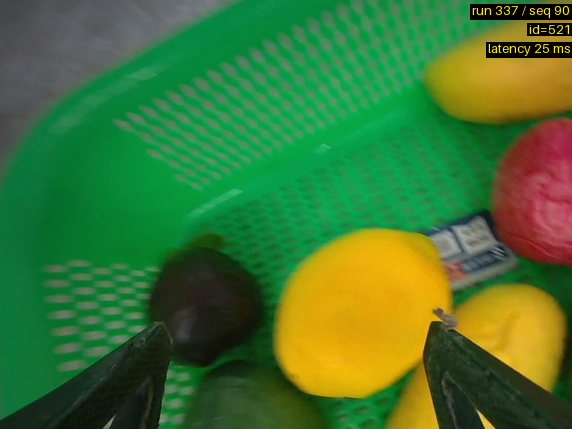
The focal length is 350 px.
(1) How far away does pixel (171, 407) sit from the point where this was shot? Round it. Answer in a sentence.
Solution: Pixel (171, 407) appears at a camera distance of 0.18 m.
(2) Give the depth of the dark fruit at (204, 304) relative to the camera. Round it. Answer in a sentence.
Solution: The distance between the lens and the dark fruit at (204, 304) is 0.16 m.
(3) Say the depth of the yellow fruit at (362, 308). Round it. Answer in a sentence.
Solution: From the viewpoint of this photo, the yellow fruit at (362, 308) is 0.14 m away.
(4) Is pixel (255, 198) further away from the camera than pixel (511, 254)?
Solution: Yes.
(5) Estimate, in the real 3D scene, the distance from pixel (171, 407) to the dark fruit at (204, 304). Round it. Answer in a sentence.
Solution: A string stretched from pixel (171, 407) to the dark fruit at (204, 304) would measure 0.06 m.
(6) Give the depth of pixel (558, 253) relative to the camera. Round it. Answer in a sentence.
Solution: Along the camera's viewing axis, pixel (558, 253) is 0.14 m out.
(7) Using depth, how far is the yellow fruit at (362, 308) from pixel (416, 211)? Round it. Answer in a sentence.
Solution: Between the yellow fruit at (362, 308) and pixel (416, 211), the distance is 0.08 m.
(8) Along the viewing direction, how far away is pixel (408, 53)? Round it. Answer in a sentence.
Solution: Pixel (408, 53) appears at a camera distance of 0.19 m.
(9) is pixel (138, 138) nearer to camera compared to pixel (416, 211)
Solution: Yes.
